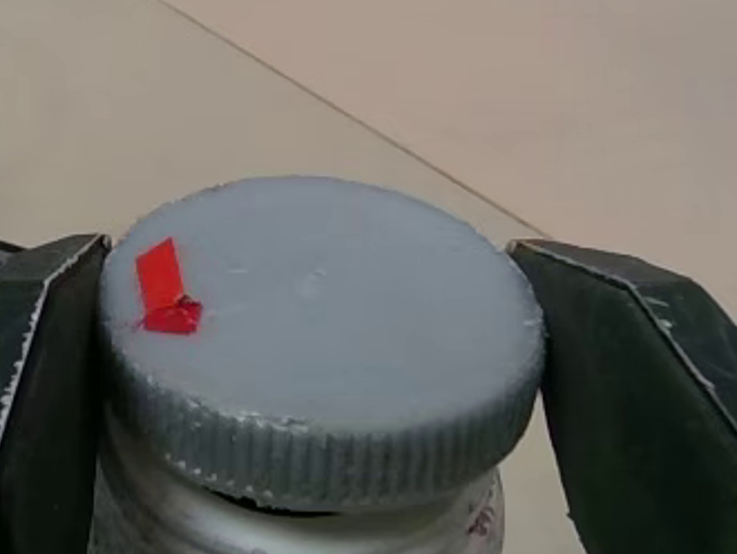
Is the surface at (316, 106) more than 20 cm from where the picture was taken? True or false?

true

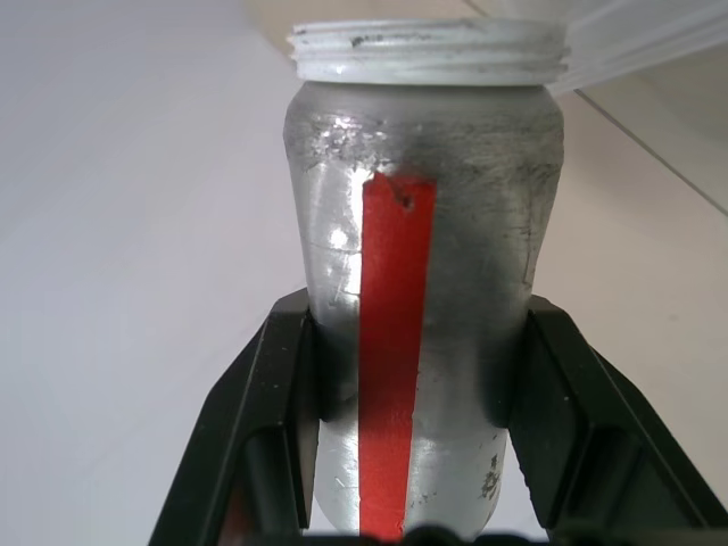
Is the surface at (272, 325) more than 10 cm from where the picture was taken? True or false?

false

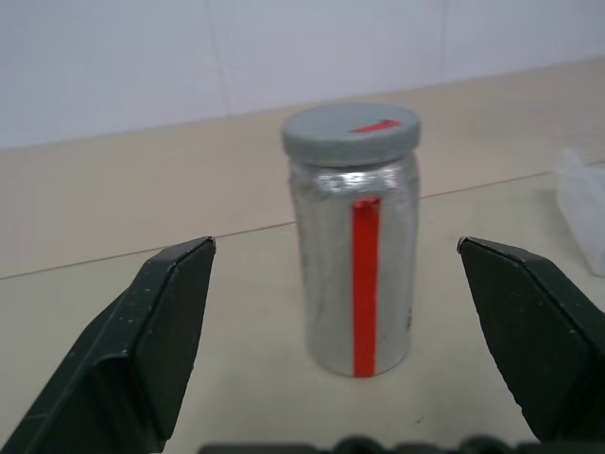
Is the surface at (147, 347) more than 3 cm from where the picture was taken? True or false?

true

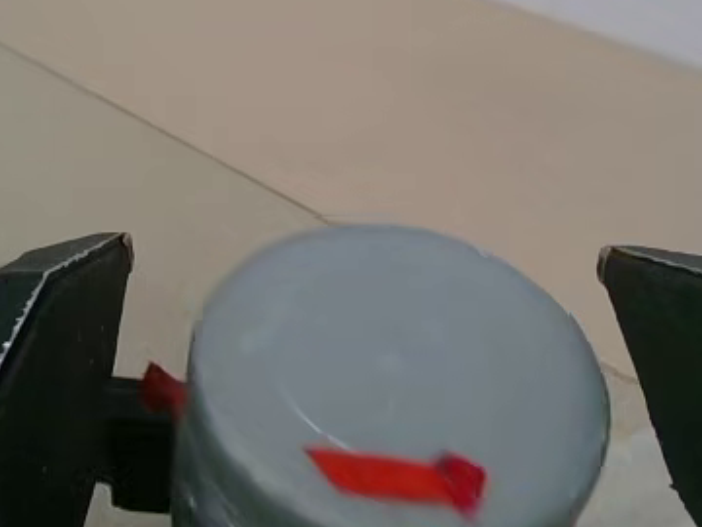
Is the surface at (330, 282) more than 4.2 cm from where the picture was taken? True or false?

true

